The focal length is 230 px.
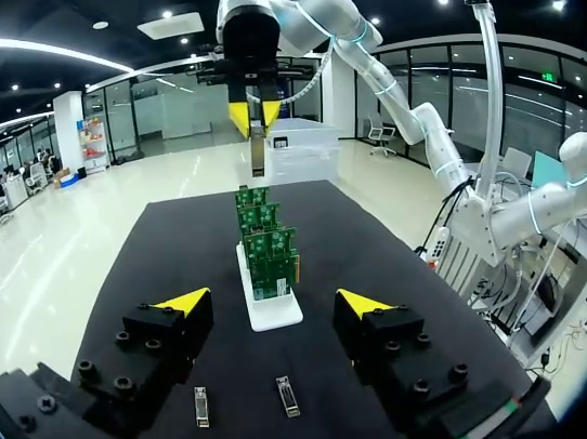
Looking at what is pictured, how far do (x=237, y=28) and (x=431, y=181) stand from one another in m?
4.09

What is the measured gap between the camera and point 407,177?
3507 mm

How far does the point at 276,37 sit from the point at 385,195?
2.93 meters

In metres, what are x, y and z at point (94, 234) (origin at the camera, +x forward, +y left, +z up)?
(1.906, 2.303, -0.209)

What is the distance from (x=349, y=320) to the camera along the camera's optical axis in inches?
3.46

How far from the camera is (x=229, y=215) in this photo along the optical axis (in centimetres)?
64.4

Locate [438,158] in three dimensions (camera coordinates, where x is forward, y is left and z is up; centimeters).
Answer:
(67.3, -51.8, 20.9)

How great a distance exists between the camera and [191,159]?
4.38m

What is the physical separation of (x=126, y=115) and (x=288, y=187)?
5.92 m

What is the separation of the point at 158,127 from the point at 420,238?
229.94 inches

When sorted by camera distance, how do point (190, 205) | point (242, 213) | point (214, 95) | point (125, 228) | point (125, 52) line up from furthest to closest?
point (214, 95), point (125, 52), point (125, 228), point (190, 205), point (242, 213)

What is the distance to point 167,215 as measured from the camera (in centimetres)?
63.9

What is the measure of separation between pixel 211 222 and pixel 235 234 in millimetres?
105

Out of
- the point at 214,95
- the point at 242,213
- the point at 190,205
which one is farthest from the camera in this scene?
the point at 214,95

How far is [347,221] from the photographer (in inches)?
23.91

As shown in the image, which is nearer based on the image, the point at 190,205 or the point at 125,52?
the point at 190,205

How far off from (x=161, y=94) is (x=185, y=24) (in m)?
2.67

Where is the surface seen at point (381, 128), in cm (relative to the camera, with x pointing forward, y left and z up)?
(460.0, -202.9, 203.9)

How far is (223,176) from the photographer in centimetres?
338.3

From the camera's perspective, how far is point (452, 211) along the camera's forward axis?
2.026ft

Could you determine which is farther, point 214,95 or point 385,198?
point 214,95

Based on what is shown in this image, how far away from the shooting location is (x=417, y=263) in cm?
43.7

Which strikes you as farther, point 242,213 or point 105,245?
point 105,245
